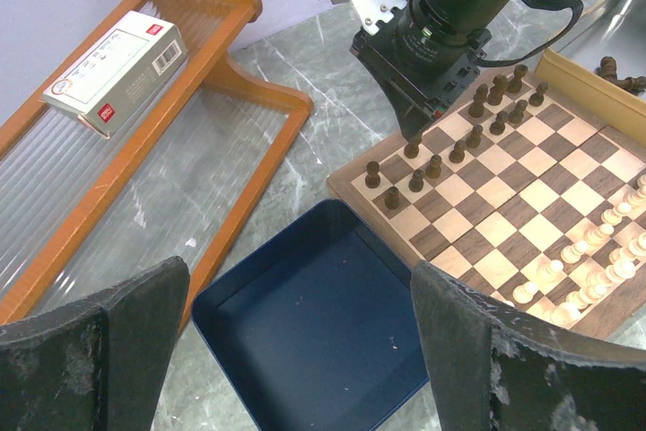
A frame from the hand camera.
Right now, the blue tray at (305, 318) is 260 mm from the gripper tips.
Distance from the claw tips to the chessboard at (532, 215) is estimated at 331 mm.
Straight-line range from the fingertips to the dark pawn at (371, 179): 286 mm.
